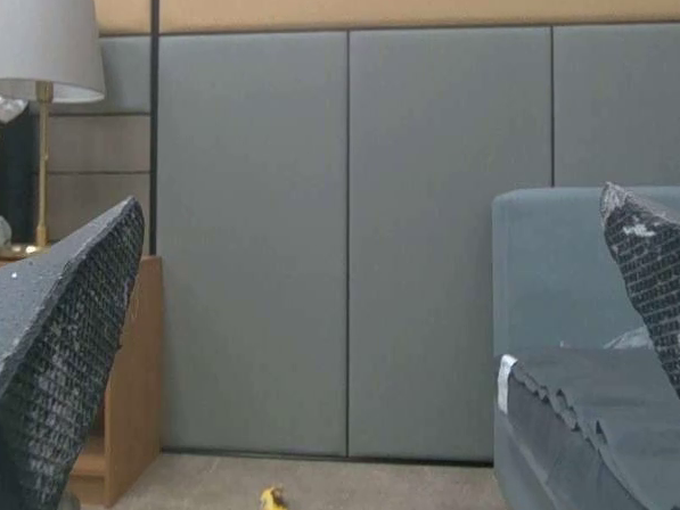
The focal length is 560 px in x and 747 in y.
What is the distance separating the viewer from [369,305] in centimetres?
141.1

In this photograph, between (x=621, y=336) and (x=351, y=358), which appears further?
(x=351, y=358)

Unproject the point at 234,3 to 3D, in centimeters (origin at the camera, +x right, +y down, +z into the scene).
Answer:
(-27.6, -49.1, 140.2)

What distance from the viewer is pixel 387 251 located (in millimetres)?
1399

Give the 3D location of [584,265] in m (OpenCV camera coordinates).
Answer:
(0.465, 0.014, 1.065)

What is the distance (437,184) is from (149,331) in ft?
2.529

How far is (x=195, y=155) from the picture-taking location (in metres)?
1.434

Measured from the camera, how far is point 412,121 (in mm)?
1370

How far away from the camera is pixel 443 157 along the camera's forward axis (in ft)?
4.488

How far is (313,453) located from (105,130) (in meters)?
0.847

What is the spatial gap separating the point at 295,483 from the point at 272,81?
0.741 meters

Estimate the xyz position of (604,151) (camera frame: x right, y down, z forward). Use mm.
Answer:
(625, -184, 1310)

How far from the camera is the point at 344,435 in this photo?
1.440 m

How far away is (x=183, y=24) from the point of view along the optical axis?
1422 millimetres

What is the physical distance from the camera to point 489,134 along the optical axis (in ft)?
4.432

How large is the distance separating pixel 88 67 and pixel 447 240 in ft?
3.175

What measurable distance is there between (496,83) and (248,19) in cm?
63.7

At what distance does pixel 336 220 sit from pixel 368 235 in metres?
0.086

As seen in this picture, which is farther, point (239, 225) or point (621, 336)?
point (239, 225)

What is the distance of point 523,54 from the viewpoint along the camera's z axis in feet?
4.356
